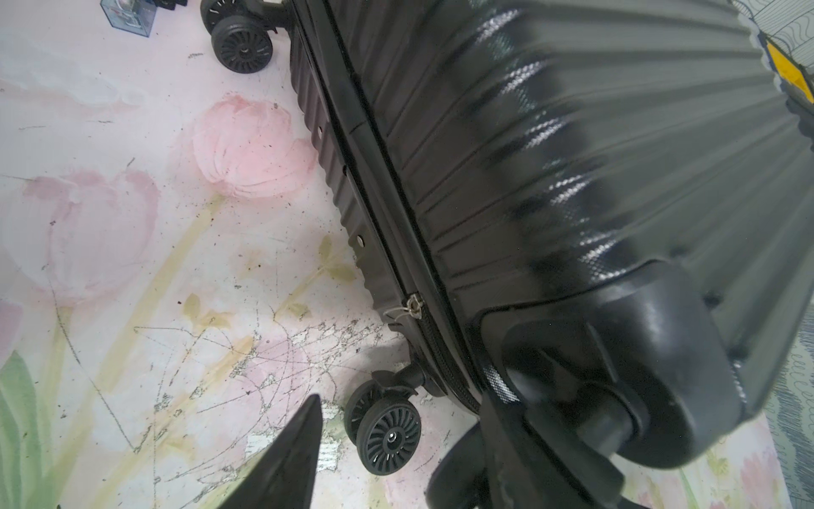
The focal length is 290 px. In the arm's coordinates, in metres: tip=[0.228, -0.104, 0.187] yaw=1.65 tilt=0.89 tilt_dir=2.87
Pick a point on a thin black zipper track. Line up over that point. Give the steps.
Thin black zipper track: pixel (437, 348)
Going straight down, the gripper lands at: (324, 379)
Gap right in the image ~ 0.042 m
Gap up in the image ~ 0.021 m
Image right, in the arm's axes = (cos(yaw), sin(yaw)) = (cos(1.65), sin(1.65)) = (-0.079, 0.997)
Image up, in the arm's axes = (-sin(yaw), cos(yaw)) = (-0.997, -0.079)
Move = gap right * image right + gap up * image up = 0.042 * (-0.079, 0.997) + 0.021 * (-0.997, -0.079) = (-0.024, 0.040) m
New position = tip + move = (0.228, -0.104) + (-0.024, 0.040) = (0.204, -0.064) m
Length of the move = sqrt((-0.024)**2 + 0.040**2) = 0.047 m
Already lined up (within 0.02 m)? 0.047 >= 0.02, so no
